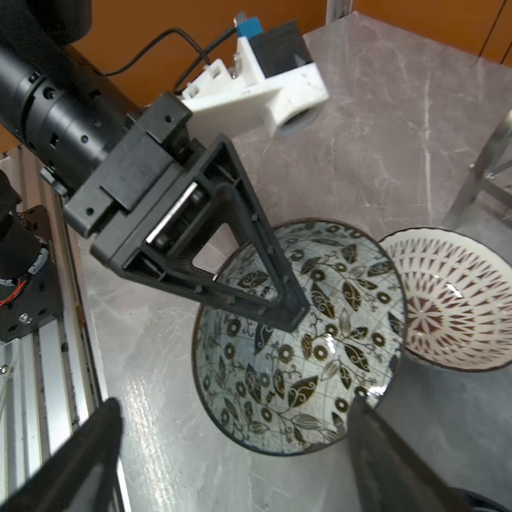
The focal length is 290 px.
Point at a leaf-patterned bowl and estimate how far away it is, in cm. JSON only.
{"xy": [279, 382], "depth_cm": 17.2}
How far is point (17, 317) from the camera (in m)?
0.335
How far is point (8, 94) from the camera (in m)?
0.141
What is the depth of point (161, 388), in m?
0.274
